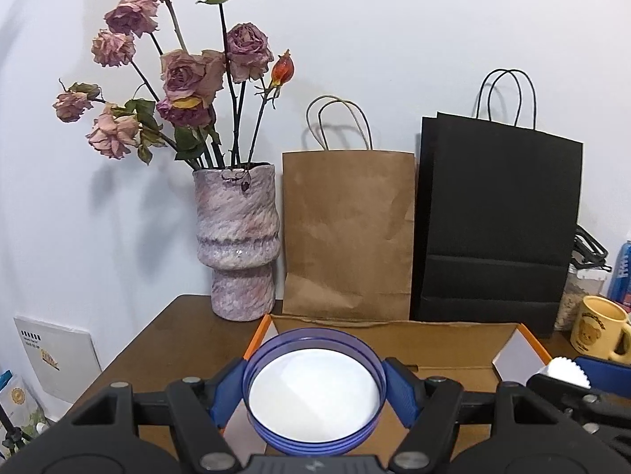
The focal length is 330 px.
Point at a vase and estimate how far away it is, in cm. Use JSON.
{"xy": [237, 217], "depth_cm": 45.4}
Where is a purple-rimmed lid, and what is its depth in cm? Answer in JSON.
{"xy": [311, 338], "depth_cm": 15.5}
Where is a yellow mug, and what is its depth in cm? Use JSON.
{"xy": [593, 340], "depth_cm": 38.6}
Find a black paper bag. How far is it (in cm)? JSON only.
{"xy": [496, 203], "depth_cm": 41.3}
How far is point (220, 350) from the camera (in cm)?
45.5
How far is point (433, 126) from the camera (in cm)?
40.2
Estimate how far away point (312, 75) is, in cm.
47.3
